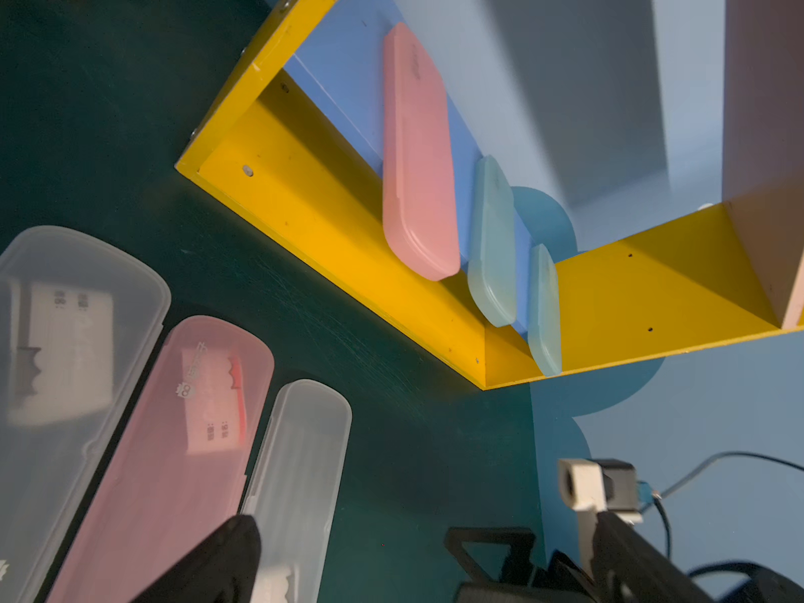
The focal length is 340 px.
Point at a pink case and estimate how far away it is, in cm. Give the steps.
Location: (173, 484)
Endpoints: (115, 452), (237, 507)
Apparent span = sqrt((237 - 115)^2 + (507 - 452)^2) = 134 px
Physical span ≈ 8.1 cm
Distance = focal length * physical span / apparent span = 340 * 8.1 / 134 = 20.6 cm
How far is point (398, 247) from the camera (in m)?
0.230
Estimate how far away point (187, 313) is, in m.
0.252
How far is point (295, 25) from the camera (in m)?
0.181
